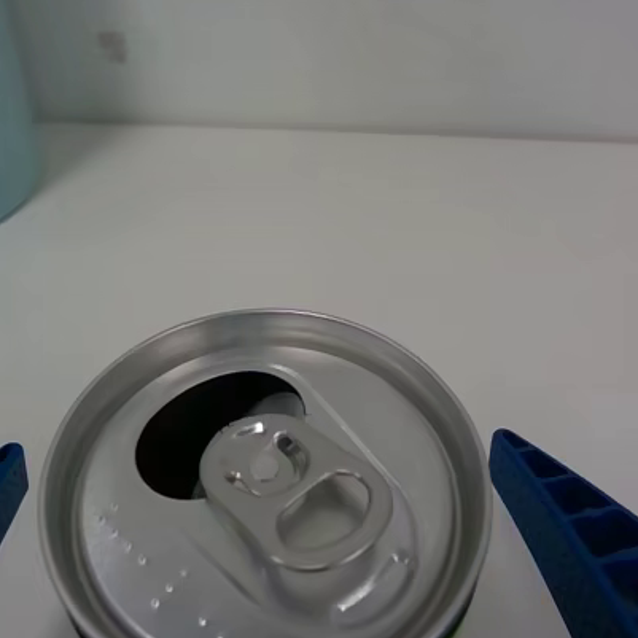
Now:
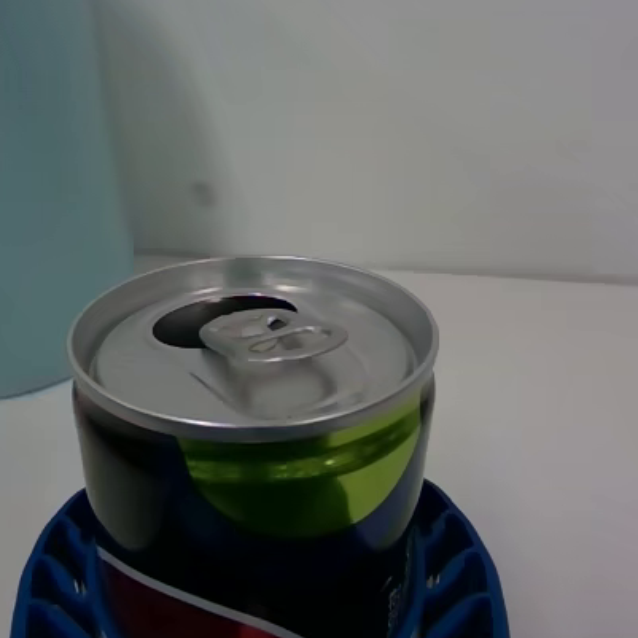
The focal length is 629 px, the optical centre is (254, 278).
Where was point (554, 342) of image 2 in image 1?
[496, 194]
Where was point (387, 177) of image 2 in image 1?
[317, 19]
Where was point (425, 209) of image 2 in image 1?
[360, 57]
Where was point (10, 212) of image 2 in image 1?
out of view
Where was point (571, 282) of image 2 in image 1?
[515, 138]
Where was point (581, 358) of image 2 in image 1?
[525, 208]
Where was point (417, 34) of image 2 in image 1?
out of view
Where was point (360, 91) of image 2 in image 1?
out of view
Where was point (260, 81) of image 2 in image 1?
out of view
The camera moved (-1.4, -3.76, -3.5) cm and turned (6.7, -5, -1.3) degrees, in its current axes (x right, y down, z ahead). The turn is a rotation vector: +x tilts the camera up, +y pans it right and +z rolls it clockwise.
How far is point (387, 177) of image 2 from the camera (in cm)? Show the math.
Match in image 1: (317, 19)
Lens distortion: small
Corrected for the turn = (317, 19) rotated by (-6.7, 5, 1.3) degrees = (374, 101)
Disparity in y = 101 - 177 = -76 px
Pixels from centre = 101 - 278 = -177 px
Depth = (focal length * move down - pixels from centre * move ahead) / disparity = (629 * (-3.76) - (-177) * (-3.5)) / (-76) = (-2365.04 - 619.5) / (-76) = -2984.54 / (-76) = 39.3 cm
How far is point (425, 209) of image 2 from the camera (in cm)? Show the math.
Match in image 1: (360, 57)
Lens distortion: small
Corrected for the turn = (360, 57) rotated by (-6.7, 5, 1.3) degrees = (417, 136)
Disparity in y = 136 - 209 = -73 px
Pixels from centre = 136 - 278 = -142 px
Depth = (focal length * move down - pixels from centre * move ahead) / disparity = (629 * (-3.76) - (-142) * (-3.5)) / (-73) = (-2365.04 - 497) / (-73) = -2862.04 / (-73) = 39.2 cm
